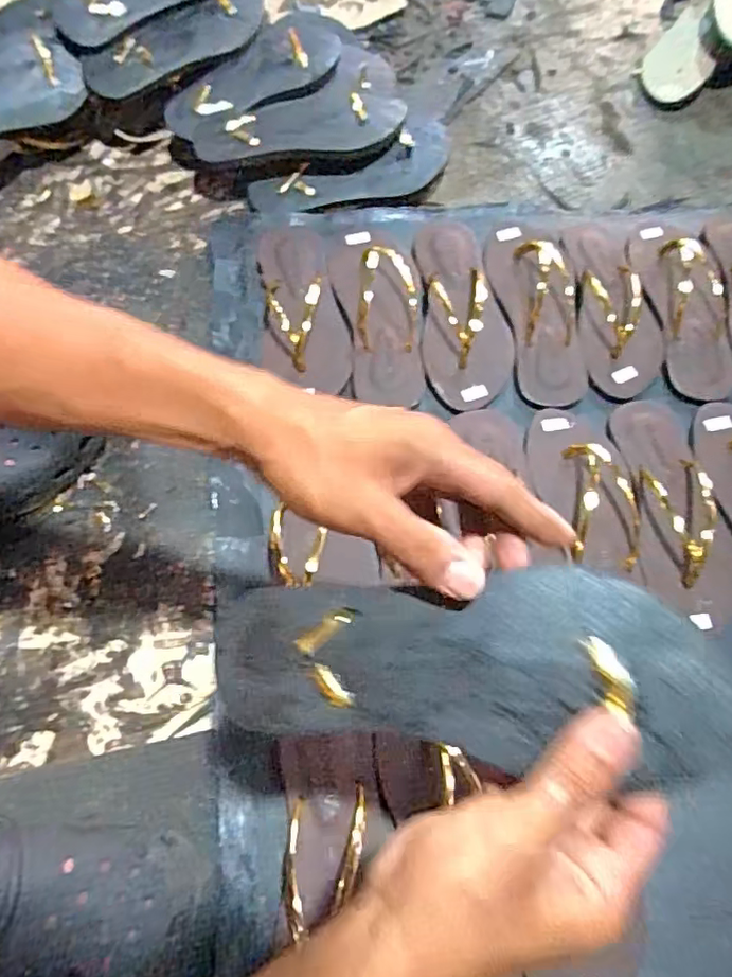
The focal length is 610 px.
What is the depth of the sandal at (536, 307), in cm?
64.7
